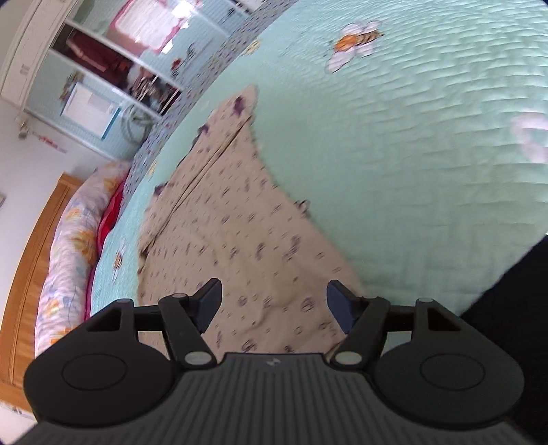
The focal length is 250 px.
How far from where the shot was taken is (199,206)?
1.329 feet

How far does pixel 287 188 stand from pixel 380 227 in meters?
0.12

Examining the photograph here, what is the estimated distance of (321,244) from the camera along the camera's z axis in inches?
7.98

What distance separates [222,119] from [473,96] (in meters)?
0.46

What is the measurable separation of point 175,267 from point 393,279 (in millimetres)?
336

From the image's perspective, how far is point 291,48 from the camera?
44.9 cm

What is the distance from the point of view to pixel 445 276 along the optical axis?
0.13m

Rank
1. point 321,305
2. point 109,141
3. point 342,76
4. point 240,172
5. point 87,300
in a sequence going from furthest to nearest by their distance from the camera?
point 109,141 → point 87,300 → point 240,172 → point 342,76 → point 321,305

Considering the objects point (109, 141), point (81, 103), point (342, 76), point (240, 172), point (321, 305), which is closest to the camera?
point (321, 305)

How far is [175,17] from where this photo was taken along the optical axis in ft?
5.17

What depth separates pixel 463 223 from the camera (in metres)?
0.13

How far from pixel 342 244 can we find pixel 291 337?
82mm

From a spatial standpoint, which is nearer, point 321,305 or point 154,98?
point 321,305

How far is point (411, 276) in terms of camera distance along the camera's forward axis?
0.14 meters

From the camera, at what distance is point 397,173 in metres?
0.18

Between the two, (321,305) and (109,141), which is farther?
(109,141)

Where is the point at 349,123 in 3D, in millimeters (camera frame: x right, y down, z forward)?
(75, -103, 239)

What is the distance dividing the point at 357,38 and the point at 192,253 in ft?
1.35

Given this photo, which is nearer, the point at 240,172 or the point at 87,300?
the point at 240,172

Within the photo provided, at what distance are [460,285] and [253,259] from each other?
7.38 inches

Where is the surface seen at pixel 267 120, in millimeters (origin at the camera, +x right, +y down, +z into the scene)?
(-12, -157, 366)

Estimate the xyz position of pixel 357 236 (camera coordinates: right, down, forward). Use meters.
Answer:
(0.062, 0.009, 0.186)

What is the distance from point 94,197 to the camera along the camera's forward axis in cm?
117.7
